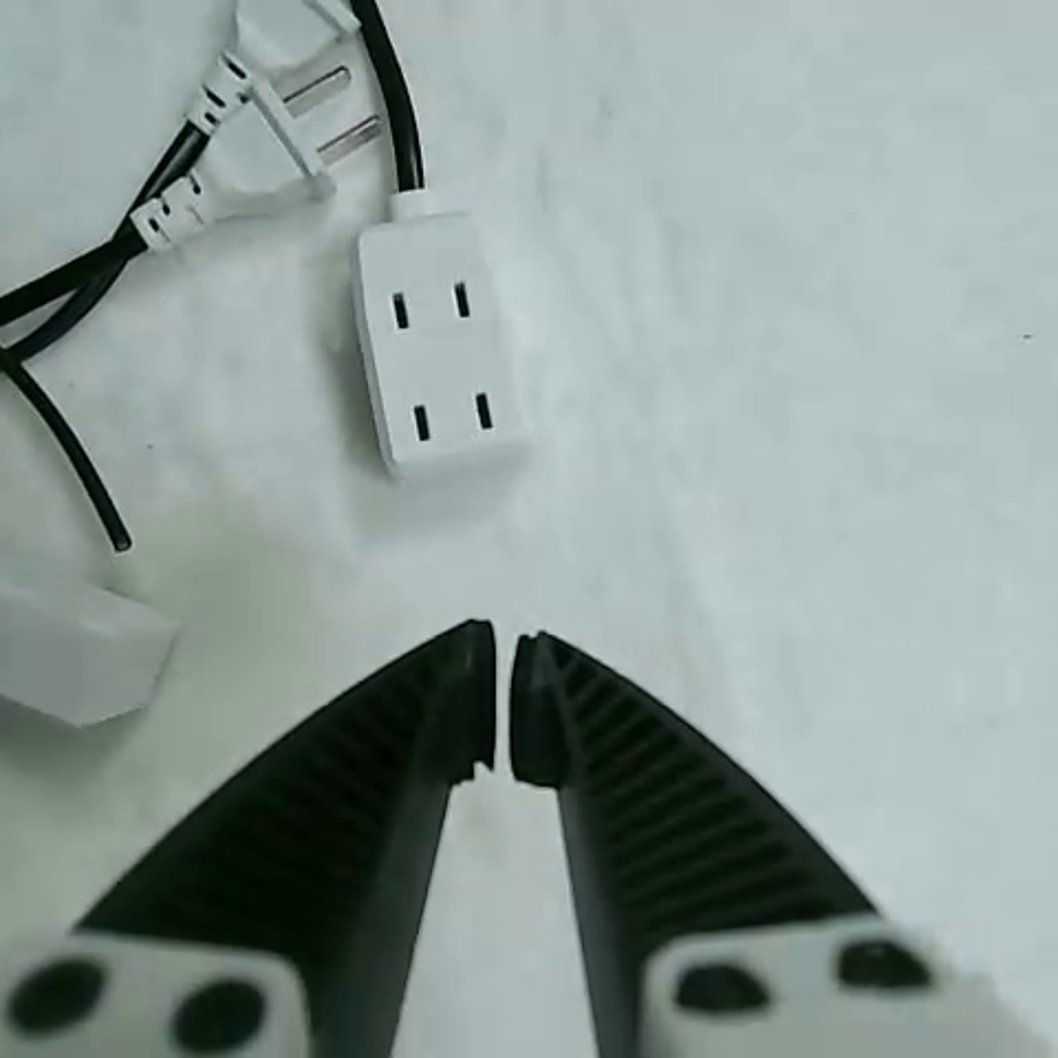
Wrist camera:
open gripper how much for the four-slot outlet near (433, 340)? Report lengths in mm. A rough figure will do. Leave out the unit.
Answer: 27
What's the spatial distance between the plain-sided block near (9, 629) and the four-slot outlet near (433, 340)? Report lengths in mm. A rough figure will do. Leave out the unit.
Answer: 96
